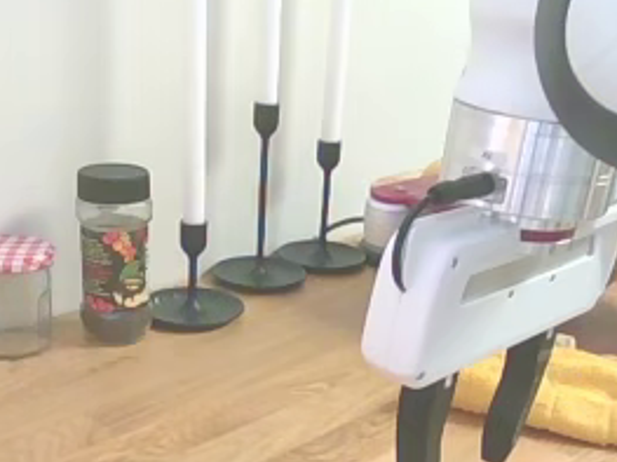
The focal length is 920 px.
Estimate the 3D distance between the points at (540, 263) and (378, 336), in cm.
11.5
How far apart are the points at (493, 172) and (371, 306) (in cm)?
8.7
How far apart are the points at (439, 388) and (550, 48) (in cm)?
18.7
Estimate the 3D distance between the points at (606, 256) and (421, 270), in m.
0.180
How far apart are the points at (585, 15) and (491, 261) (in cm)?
15.5
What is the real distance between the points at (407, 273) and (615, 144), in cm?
11.7
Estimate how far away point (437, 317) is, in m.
0.428
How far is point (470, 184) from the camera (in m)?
0.433
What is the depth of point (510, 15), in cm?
41.4
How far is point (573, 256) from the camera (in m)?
0.517
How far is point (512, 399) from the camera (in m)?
0.559
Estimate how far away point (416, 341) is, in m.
0.427
